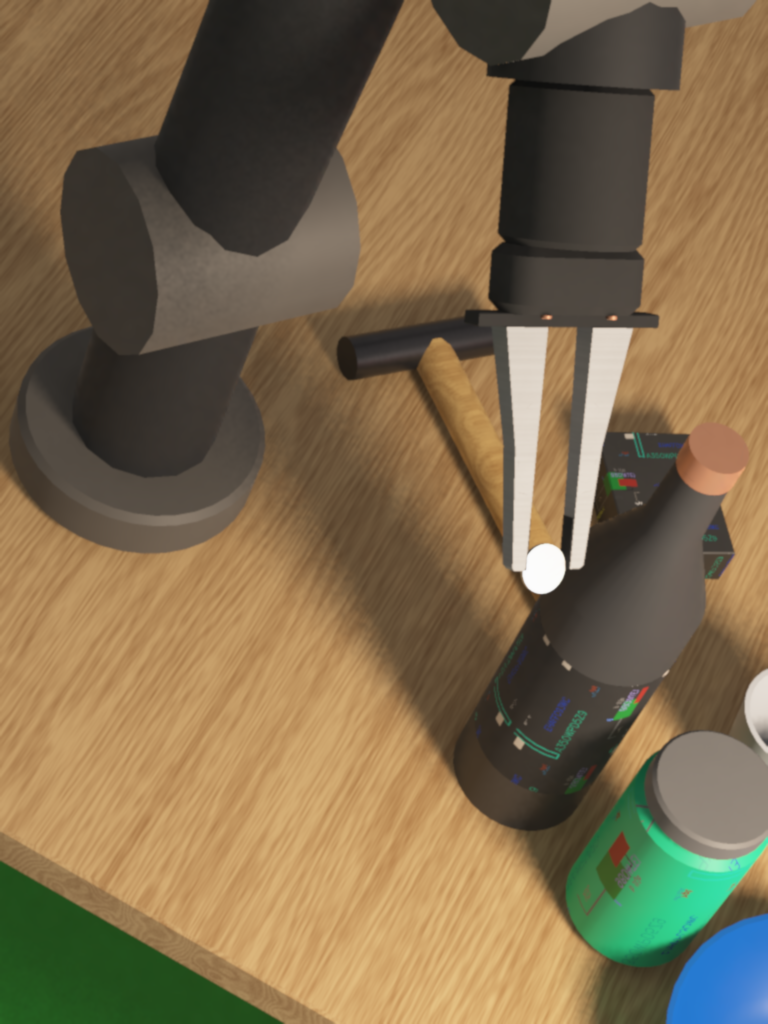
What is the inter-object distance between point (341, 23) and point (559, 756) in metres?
0.416

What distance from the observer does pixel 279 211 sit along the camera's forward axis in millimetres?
1369

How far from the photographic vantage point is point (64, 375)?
1.567 meters

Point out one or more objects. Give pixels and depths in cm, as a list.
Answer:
- coin [543,568]: 123.8 cm
- jar [671,849]: 139.7 cm

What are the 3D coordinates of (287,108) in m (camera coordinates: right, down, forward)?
(-0.045, -0.187, 1.299)

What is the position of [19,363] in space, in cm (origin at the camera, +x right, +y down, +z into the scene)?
(-20.9, -8.5, 160.8)

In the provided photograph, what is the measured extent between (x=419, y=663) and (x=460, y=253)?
31.4cm

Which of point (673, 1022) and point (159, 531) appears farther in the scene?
point (159, 531)

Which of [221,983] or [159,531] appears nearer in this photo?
[221,983]

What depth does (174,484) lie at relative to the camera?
1.544m

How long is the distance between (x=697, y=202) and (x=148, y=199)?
1.885ft

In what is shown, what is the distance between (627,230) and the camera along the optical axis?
1.191m

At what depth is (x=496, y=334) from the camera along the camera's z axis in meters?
1.207

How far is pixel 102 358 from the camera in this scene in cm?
149.4

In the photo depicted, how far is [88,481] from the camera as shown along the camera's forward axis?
152.9cm

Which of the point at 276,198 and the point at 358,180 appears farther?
the point at 358,180

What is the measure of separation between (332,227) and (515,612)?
0.960 feet

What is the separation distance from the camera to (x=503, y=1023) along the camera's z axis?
1.445m
